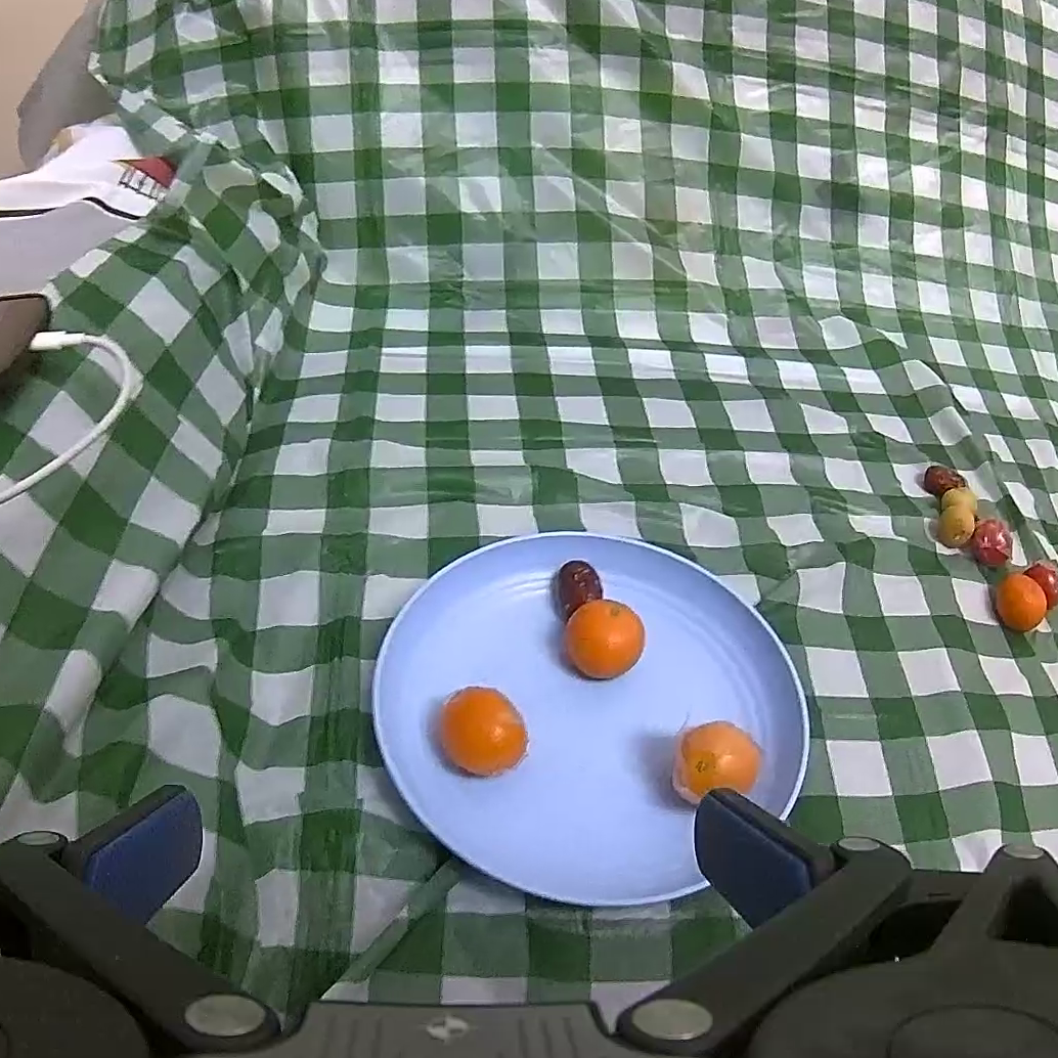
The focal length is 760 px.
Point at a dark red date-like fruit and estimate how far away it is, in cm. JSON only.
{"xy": [575, 579], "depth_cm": 38.4}
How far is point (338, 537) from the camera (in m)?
0.414
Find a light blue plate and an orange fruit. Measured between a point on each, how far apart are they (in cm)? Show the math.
Light blue plate: pixel (586, 824), depth ≈ 31.4 cm
Orange fruit: pixel (604, 630), depth ≈ 35.2 cm
Difference in the image plane ≈ 8.3 cm
Depth difference = 35.2 - 31.4 = 3.8 cm
Total distance = √(difference in the image plane² + depth difference²) = √(8.3² + 3.8²) = 9.1 cm
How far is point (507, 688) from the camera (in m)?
0.357
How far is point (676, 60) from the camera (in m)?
0.495
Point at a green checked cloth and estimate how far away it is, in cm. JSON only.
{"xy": [677, 237], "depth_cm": 56.9}
